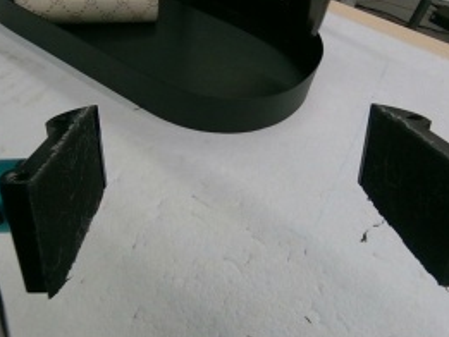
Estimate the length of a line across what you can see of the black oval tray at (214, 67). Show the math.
Physical size ≈ 22.2 cm
Edge pixels: (24, 37), (319, 37)
Size in the image = 319 - 24 = 295 px
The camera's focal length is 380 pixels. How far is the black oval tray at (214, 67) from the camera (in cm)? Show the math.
Distance from the camera = focal length * physical size / size in the image = 380 * 22.2 / 295 = 28.6 cm
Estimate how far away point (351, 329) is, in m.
0.171
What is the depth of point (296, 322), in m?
0.170
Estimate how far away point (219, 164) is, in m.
0.227
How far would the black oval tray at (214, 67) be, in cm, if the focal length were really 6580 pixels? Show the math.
Distance from the camera = focal length * physical size / size in the image = 6580 * 22.2 / 295 = 495.2 cm
